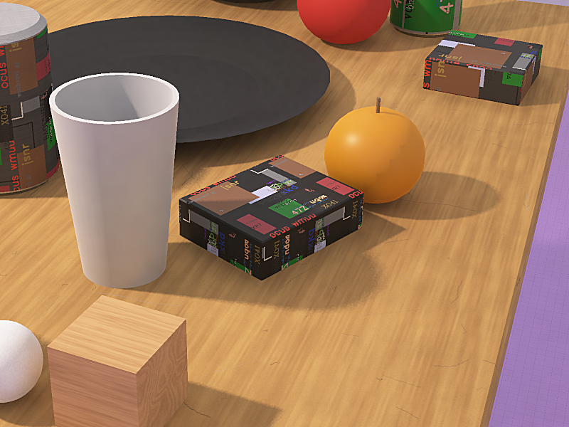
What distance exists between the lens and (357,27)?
93.7 centimetres

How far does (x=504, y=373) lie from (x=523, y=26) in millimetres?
688

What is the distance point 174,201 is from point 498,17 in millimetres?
472

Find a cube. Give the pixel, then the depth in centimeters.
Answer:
(119, 367), 48.0 centimeters

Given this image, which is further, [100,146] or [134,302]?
[134,302]

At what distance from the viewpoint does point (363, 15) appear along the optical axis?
93.1cm

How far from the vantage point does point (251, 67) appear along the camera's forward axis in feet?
2.965

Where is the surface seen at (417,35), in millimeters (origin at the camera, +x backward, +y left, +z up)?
(-992, -122, 163)

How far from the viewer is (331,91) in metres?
0.878

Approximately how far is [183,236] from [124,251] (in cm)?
7.0

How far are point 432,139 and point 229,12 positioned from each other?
0.320 m

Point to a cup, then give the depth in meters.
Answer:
(118, 172), 0.575 meters

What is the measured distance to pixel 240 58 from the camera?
3.013 feet

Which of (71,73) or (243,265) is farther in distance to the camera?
(71,73)

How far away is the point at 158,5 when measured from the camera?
3.463 feet

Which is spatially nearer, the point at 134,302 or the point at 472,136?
the point at 134,302

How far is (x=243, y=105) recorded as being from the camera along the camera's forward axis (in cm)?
83.9

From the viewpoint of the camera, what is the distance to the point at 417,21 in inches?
38.67

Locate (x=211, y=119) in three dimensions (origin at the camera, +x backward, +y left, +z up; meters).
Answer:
(-0.816, 0.055, 0.071)
